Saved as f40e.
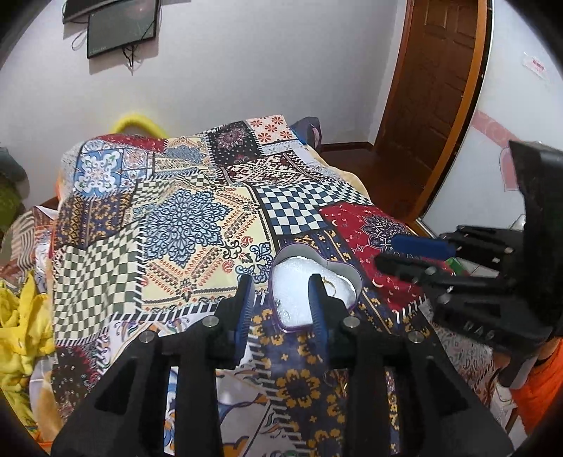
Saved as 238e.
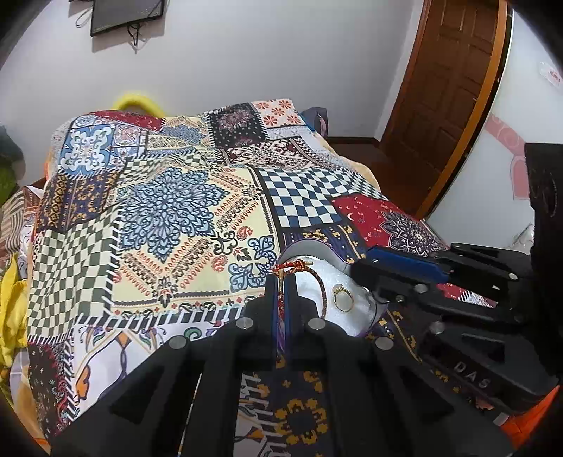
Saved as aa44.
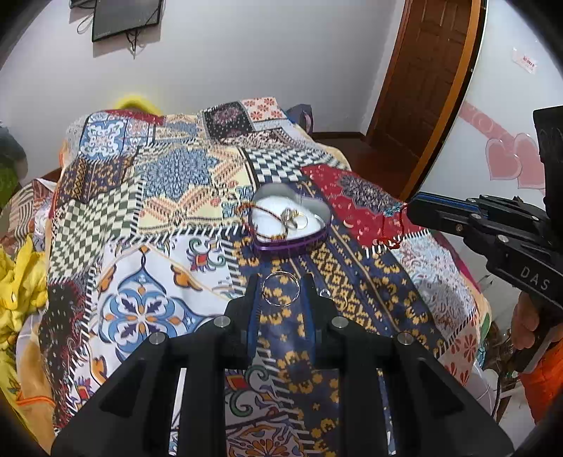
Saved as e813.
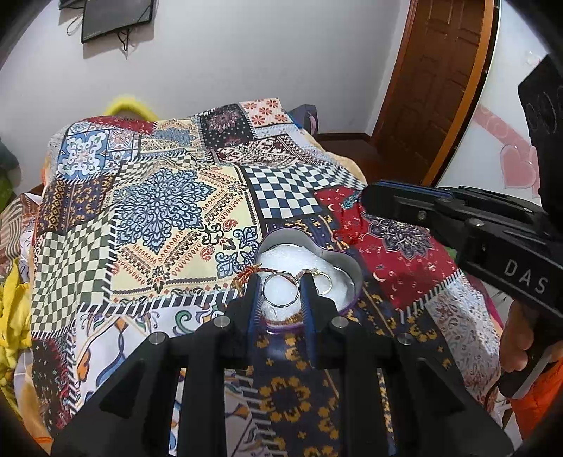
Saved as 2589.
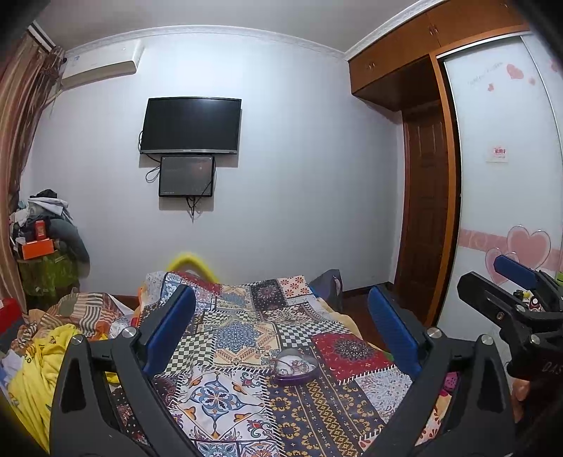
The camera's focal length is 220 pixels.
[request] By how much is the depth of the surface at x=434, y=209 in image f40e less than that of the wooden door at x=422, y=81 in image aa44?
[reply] 0.172m.
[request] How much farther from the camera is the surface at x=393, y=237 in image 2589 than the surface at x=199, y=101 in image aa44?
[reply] 1.023m.
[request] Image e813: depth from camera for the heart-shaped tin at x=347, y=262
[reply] 0.193m.
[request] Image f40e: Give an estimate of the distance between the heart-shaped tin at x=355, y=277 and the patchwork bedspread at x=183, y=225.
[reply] 0.223m.
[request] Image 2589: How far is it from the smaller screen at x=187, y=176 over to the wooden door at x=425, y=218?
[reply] 2.086m.
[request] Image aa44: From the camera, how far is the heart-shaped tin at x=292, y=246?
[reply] 0.229m.
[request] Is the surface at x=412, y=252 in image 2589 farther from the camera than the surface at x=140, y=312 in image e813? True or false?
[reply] True.
